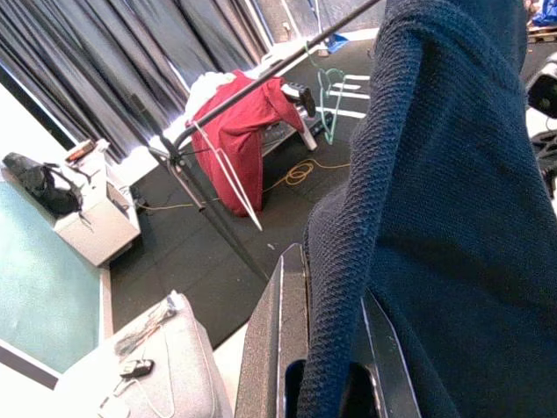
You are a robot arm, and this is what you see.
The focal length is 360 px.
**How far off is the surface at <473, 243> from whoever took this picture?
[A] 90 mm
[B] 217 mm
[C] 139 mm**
[A] 90 mm

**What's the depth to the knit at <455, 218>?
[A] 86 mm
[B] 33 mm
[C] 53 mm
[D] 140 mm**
[A] 86 mm

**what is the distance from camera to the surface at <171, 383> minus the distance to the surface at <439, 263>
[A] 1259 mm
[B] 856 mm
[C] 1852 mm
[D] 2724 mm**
[B] 856 mm

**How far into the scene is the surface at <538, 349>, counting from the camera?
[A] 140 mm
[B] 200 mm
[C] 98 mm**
[C] 98 mm

